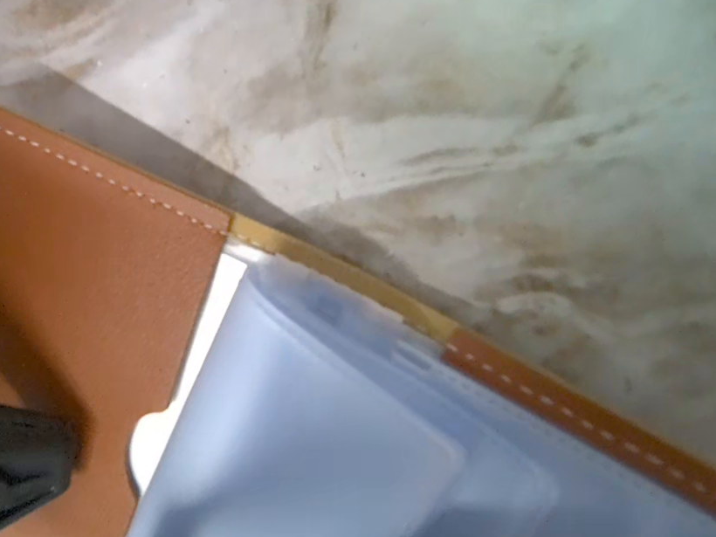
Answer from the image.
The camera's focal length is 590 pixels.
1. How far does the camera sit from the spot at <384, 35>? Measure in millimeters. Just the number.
102
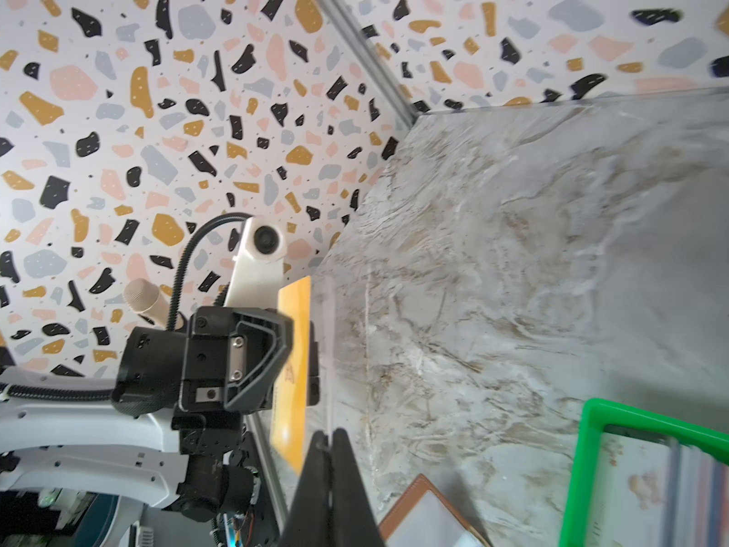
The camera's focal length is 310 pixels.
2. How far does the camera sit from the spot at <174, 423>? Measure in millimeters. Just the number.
284
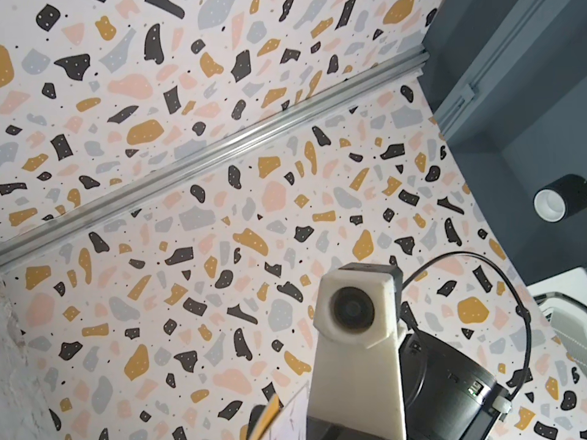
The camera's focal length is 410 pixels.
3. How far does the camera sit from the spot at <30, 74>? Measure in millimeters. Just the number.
485
